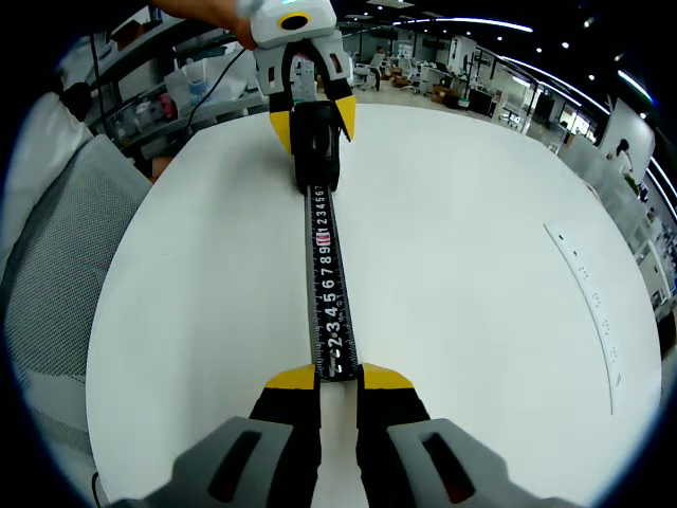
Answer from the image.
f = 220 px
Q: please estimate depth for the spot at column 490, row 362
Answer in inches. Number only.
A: 4.9
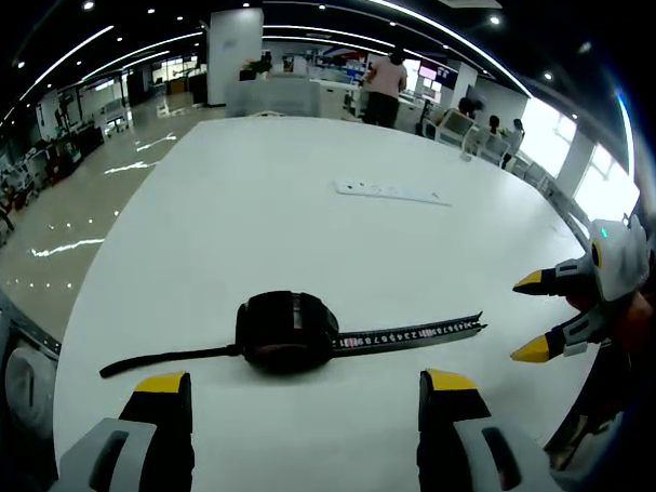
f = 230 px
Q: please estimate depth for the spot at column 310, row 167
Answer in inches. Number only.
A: 19.7
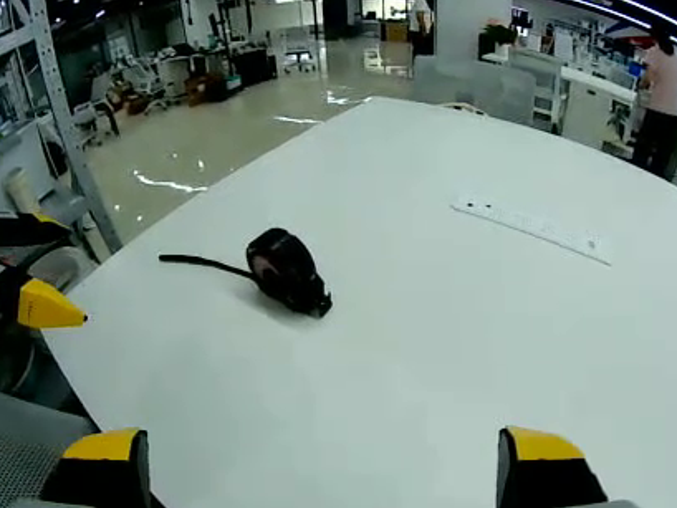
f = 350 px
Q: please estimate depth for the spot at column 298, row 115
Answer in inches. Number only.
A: 138.1
